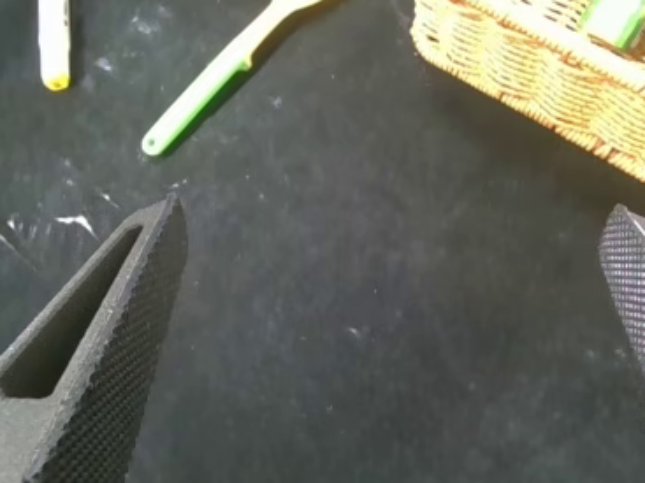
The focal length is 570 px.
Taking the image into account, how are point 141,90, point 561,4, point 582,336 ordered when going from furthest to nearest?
point 141,90 > point 561,4 > point 582,336

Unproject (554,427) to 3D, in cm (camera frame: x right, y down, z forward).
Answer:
(10.2, 8.2, 24.3)

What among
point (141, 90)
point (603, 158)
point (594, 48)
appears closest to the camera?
point (594, 48)

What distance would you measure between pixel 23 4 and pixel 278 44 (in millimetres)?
194

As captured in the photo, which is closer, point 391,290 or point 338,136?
point 391,290

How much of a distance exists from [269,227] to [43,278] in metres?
0.13

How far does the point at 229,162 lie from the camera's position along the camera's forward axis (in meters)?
0.33

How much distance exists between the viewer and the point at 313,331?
28.2 cm

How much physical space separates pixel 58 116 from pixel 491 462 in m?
0.32

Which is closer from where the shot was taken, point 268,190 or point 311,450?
point 311,450

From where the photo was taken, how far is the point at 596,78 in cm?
23.6

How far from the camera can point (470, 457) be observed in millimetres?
247

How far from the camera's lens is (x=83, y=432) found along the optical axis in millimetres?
83

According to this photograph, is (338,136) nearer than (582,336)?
No

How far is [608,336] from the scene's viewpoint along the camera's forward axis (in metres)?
0.25

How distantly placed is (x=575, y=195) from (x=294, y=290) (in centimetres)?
14.7

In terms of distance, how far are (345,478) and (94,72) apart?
0.29m

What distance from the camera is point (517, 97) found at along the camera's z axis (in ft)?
0.94

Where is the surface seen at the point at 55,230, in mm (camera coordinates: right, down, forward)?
(-153, -6, 335)

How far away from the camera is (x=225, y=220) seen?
1.027 ft

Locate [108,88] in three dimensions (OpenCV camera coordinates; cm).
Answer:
(-13.3, -9.5, 36.2)

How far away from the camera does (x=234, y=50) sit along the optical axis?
337mm

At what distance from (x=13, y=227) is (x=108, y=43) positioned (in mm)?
131
